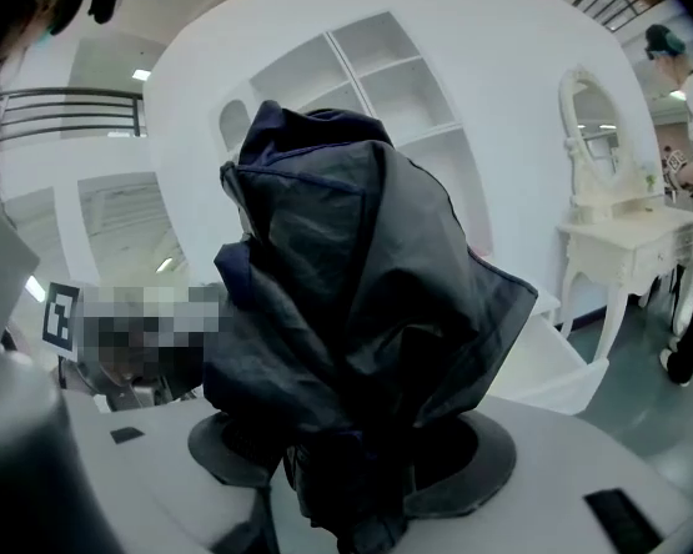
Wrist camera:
the spot at pixel (230,233) camera depth (centimetres):
117.9
the spot at pixel (466,165) camera depth (centimetres):
61.2
the spot at pixel (212,242) camera depth (centimetres):
124.7
the spot at pixel (490,160) camera depth (centimetres):
51.6
the spot at pixel (502,140) camera depth (centimetres):
47.6
the spot at pixel (488,131) camera depth (centimetres):
48.1
depth of the spot at pixel (195,227) (centimetres):
125.0
Distance (the spot at pixel (488,131), the spot at pixel (230,233)) (centimetres):
148.5
